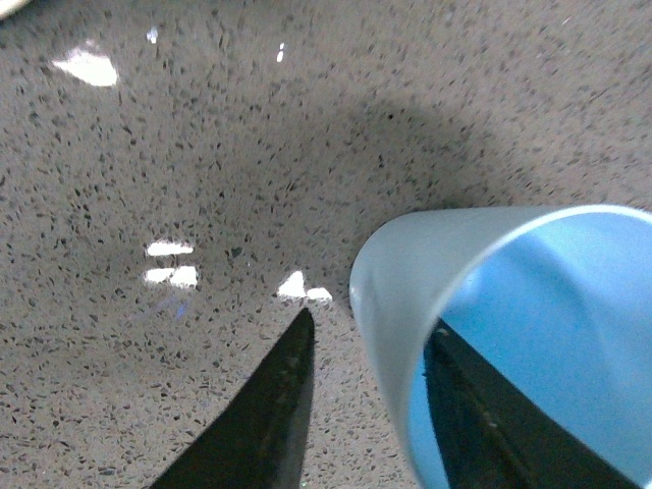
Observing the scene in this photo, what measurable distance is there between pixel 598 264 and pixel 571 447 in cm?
7.1

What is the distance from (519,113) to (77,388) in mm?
199

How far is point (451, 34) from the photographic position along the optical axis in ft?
0.501

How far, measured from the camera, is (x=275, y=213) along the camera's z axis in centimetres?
14.9

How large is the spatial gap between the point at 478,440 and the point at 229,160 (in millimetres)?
114

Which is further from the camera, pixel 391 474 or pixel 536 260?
pixel 391 474

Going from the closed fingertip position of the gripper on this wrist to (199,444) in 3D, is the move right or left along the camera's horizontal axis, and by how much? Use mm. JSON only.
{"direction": "left", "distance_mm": 29}

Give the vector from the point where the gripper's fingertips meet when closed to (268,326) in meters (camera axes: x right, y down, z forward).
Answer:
(-0.032, 0.011, 0.055)

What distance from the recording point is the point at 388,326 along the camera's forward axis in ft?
0.326

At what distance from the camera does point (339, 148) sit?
0.150 metres

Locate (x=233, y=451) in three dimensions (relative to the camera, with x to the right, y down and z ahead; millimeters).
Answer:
(-13, 29, 59)

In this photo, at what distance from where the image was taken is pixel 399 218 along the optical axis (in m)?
0.156

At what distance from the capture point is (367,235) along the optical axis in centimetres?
15.9

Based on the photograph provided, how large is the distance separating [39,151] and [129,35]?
47 mm

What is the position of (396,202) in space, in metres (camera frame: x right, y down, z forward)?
(0.028, -0.019, 0.159)

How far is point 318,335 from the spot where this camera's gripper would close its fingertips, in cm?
6.3

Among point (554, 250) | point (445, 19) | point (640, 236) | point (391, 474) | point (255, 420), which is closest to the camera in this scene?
point (255, 420)

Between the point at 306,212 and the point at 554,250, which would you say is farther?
the point at 306,212

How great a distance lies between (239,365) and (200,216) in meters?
0.059

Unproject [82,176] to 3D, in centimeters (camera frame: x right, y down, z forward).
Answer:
(-8.0, -2.4, 13.2)

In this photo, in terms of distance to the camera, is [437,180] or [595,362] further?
[437,180]

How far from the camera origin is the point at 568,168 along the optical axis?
0.571 feet

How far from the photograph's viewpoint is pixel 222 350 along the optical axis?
15.4 cm

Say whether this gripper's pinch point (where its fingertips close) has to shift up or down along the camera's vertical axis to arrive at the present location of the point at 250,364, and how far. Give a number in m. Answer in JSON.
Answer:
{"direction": "down", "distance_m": 0.026}

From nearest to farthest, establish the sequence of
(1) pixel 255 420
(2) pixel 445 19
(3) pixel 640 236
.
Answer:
(1) pixel 255 420 < (3) pixel 640 236 < (2) pixel 445 19

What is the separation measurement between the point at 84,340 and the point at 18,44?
9.6 cm

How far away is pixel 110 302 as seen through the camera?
14.2cm
